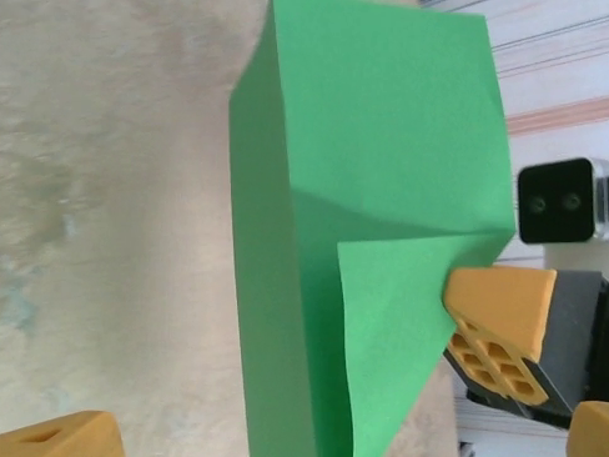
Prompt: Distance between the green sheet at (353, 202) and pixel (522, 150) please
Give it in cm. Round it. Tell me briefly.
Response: About 60 cm apart.

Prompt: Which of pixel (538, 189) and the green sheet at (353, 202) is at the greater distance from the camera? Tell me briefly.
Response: That would be pixel (538, 189).

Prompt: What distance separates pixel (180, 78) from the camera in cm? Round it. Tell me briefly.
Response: Pixel (180, 78) sits about 30 cm away.

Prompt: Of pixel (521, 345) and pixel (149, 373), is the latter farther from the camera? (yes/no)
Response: yes

